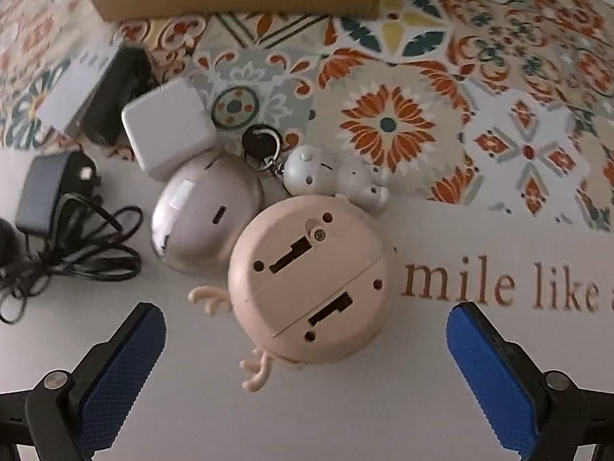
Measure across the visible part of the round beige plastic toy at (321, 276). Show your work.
Physical size: about 6.9 cm
Edges: (231, 308), (395, 250)
Apparent size = sqrt((395 - 231)^2 + (308 - 250)^2) = 174 px
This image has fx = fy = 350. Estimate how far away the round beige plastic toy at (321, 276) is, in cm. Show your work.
Distance from the camera = focal length * physical size / apparent size = 350 * 6.9 / 174 = 13.9 cm
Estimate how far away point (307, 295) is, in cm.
13.0
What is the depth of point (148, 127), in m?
0.164
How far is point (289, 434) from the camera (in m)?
0.142
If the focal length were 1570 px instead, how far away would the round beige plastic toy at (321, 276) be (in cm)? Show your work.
Distance from the camera = focal length * physical size / apparent size = 1570 * 6.9 / 174 = 62.3 cm
